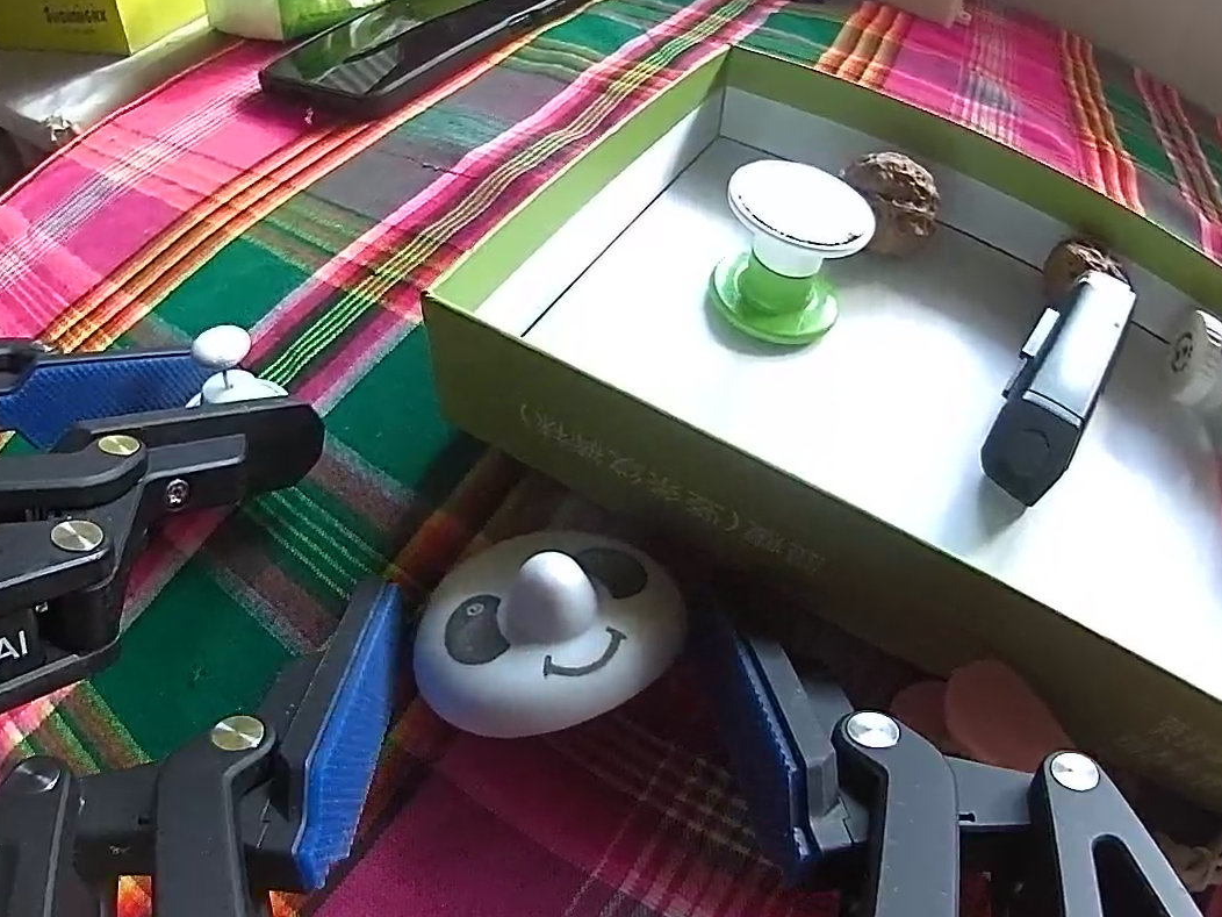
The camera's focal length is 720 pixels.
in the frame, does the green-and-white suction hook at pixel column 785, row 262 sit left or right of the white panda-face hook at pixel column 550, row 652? right
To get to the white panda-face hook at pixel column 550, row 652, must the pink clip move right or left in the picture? left
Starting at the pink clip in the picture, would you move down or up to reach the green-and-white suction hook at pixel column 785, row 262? up
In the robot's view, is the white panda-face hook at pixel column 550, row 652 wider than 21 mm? yes
